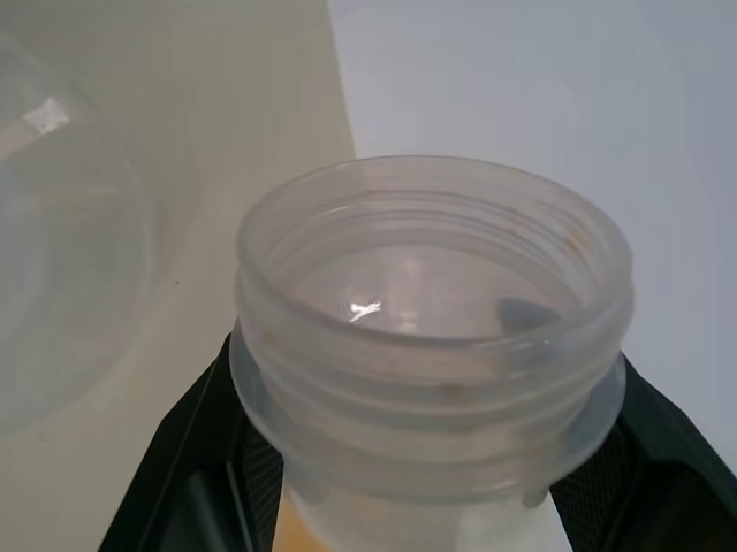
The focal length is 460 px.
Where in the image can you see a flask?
(433, 334)

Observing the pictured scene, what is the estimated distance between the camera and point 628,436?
0.063 metres

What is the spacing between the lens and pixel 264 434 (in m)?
0.065

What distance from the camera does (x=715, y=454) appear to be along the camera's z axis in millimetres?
62

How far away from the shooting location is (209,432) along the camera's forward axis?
2.43 inches

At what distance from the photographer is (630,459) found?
6.2 centimetres

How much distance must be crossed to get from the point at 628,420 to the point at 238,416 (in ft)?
0.180

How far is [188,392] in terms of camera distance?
0.067 metres

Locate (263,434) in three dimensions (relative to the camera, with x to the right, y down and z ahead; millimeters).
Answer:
(-14, 23, 65)

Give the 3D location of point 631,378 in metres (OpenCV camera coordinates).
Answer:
(0.042, 0.016, 0.070)

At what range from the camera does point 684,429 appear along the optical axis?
6.4 cm

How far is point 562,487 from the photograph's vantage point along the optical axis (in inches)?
2.94
